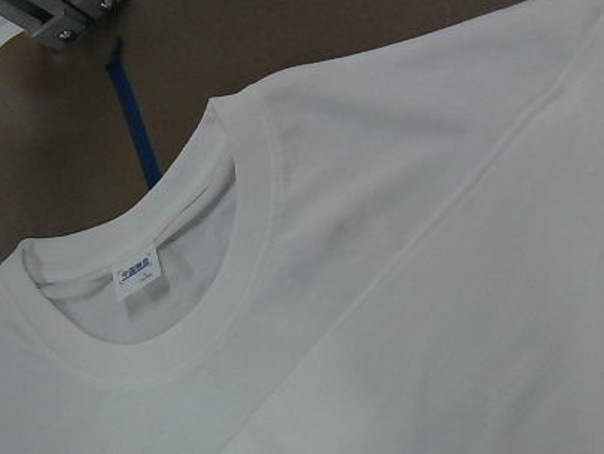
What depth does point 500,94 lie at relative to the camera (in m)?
0.32

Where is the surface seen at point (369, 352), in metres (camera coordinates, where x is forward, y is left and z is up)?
(0.319, -0.031, -0.058)

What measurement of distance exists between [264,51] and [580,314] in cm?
20.4

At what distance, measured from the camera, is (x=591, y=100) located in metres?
0.30

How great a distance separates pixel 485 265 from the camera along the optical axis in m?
0.30

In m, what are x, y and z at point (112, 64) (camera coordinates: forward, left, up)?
(0.408, 0.113, 0.097)

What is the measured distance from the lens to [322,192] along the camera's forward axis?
343 mm

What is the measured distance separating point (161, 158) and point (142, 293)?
0.08 m

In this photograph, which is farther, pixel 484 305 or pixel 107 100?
pixel 107 100

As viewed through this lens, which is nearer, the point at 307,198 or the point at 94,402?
the point at 307,198

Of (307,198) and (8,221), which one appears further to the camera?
(8,221)

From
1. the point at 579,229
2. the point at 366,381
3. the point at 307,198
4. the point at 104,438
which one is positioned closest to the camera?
the point at 579,229

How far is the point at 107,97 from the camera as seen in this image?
407mm

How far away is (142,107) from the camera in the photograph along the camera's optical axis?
0.40 m

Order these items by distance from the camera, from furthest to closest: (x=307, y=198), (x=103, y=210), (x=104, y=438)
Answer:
1. (x=103, y=210)
2. (x=104, y=438)
3. (x=307, y=198)

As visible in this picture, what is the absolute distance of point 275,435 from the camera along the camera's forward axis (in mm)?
330

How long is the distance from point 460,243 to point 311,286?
0.241 feet

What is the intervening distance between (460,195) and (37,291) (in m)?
0.25

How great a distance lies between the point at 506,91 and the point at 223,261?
15.8cm

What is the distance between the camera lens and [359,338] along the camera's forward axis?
322mm

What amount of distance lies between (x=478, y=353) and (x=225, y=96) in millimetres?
186

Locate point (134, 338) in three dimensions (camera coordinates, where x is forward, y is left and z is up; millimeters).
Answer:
(373, 93, -62)

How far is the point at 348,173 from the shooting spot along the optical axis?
1.113ft
